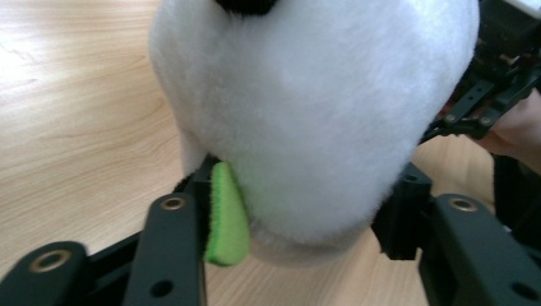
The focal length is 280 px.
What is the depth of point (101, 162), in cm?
19.2
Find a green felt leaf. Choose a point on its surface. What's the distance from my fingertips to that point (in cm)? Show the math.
Where the fingertips would meet: at (295, 158), depth ≈ 11.2 cm
Green felt leaf: at (227, 223), depth ≈ 7.4 cm
Forward = object depth - fingertip depth = 7.4 - 11.2 = -3.8 cm
Right of the fingertips ≈ -2.1 cm
Down from the fingertips ≈ 1.7 cm
Distance = sqrt(forward^2 + right^2 + down^2) = sqrt((-3.8)^2 + (-2.1)^2 + 1.7^2) = 4.7 cm
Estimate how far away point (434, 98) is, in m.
0.077
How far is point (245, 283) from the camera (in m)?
0.178
